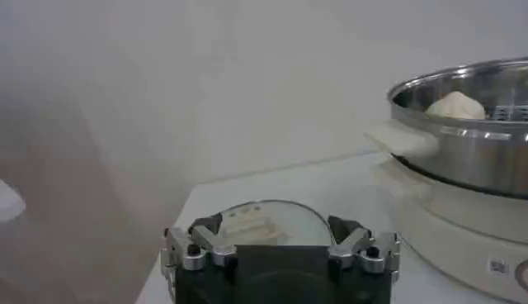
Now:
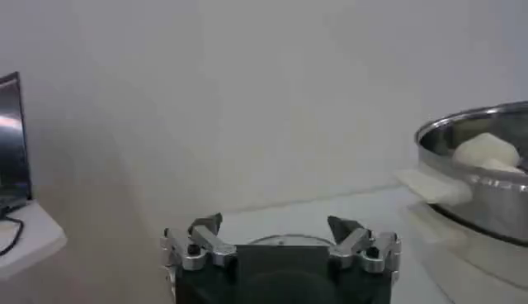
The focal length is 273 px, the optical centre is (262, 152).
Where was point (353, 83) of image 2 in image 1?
[329, 46]
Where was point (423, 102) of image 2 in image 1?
[398, 67]
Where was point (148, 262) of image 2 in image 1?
[122, 234]
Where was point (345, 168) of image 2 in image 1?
[320, 135]
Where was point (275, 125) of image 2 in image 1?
[250, 91]
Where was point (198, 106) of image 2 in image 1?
[167, 69]
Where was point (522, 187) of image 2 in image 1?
[487, 134]
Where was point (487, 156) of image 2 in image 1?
[455, 114]
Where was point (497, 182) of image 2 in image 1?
[464, 131]
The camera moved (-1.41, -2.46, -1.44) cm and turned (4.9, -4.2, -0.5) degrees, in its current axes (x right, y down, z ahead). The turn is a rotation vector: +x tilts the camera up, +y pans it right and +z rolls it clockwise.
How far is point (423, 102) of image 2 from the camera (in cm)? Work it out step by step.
In image 1: (398, 67)
Lens distortion: small
Without the rotation = (398, 67) rotated by (-4.9, 4.2, 0.5) degrees = (421, 90)
Parallax in y = 90 - 102 = -12 px
Pixels from centre = 90 - 152 = -62 px
Depth = (focal length * move down - pixels from centre * move ahead) / parallax = (273 * (-2.46) - (-62) * (-1.44)) / (-12) = (-671.58 - 89.28) / (-12) = -760.86 / (-12) = 63.4 cm
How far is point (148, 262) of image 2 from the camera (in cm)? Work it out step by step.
In image 1: (122, 234)
Lens distortion: small
Without the rotation = (122, 234) rotated by (-4.9, 4.2, 0.5) degrees = (142, 256)
Parallax in x = 142 - 148 = -6 px, too small to triangulate
Estimated depth ≈ 85.0 cm
